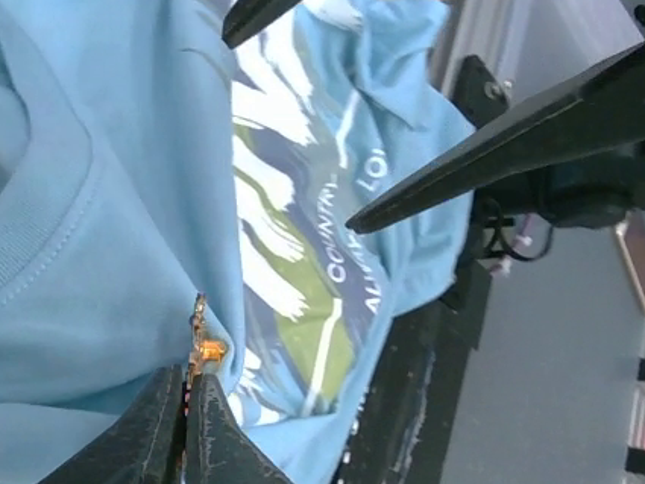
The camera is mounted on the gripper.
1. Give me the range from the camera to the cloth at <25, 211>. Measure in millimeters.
The camera is 181 mm from the cloth at <25, 211>.
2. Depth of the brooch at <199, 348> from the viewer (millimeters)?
I'd say 149 mm.
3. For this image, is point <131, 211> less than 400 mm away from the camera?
Yes
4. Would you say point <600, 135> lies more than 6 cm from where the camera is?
Yes
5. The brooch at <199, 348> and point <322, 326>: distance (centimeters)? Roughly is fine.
About 22 cm.
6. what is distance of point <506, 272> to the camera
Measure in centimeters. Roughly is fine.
It's 59 cm away.
